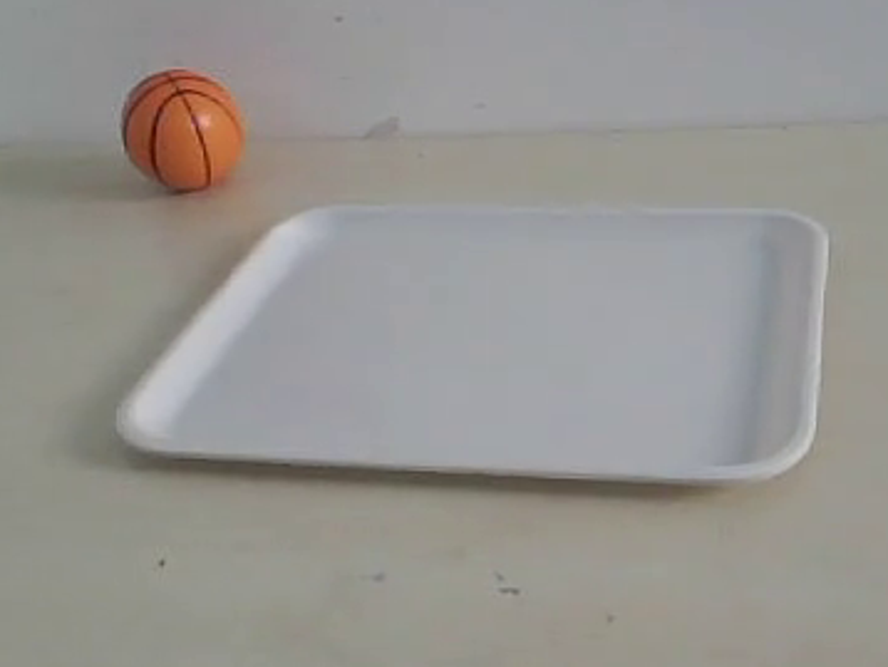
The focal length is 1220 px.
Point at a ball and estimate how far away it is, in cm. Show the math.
Pixel: (182, 127)
Opposite edges: (183, 70), (183, 192)
Apparent size = 192 - 70 = 122 px
True size ≈ 6.1 cm
Distance from the camera = focal length × true size / apparent size = 1220 × 6.1 / 122 = 61.0 cm
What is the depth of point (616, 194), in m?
0.60
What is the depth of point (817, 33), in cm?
62.7
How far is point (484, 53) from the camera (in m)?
0.65
